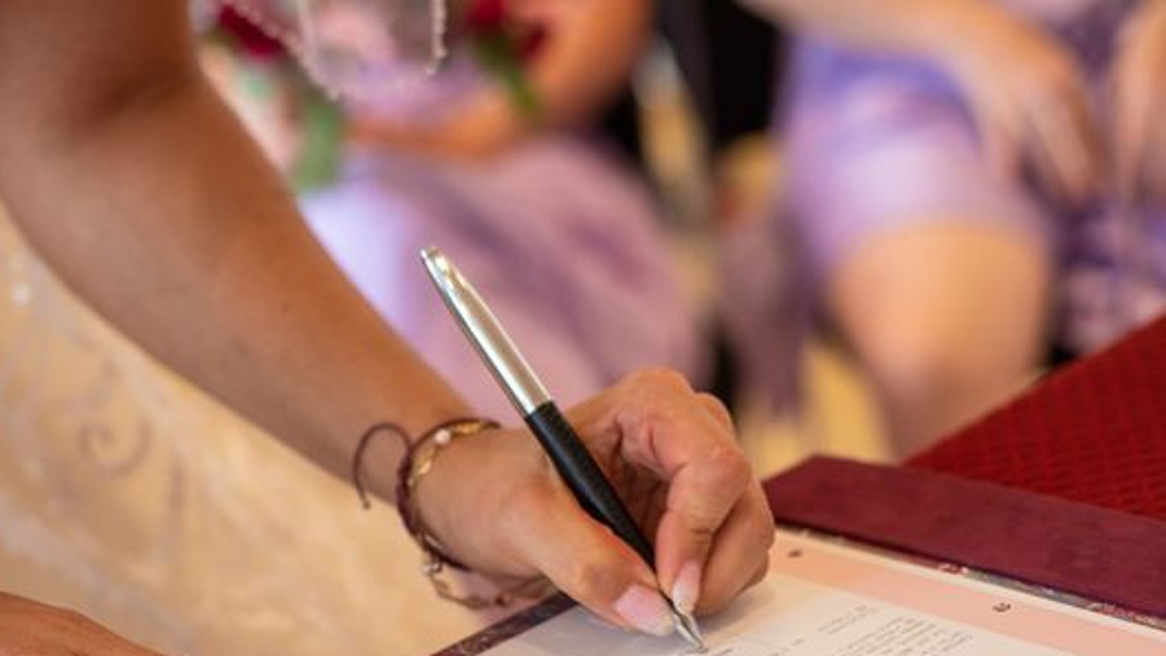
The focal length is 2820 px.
The silver pen cap at pixel (485, 333) lies at a distance from the black pen barrel at pixel (586, 476) of about 4.8 centimeters.
As far as I can tell, the black pen barrel is 75.8 centimeters from the camera.
Between the pen at pixel (546, 419) and pixel (210, 216), the greater distance from the camera belongs to pixel (210, 216).
The z-distance from the camera to the silver pen cap is 76.6 centimeters.
